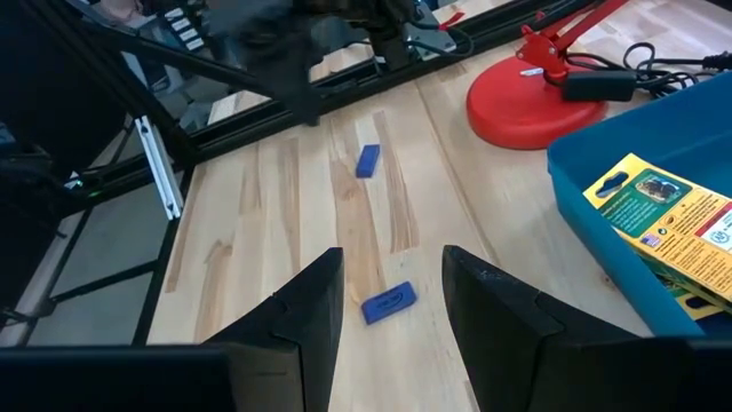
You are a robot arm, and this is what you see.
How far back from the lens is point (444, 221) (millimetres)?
Approximately 369mm
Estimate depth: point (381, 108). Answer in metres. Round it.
Approximately 0.53m
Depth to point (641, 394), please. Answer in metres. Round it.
Approximately 0.04m
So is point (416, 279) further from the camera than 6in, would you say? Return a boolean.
True
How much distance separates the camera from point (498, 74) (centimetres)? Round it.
Approximately 44cm
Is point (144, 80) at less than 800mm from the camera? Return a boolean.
True
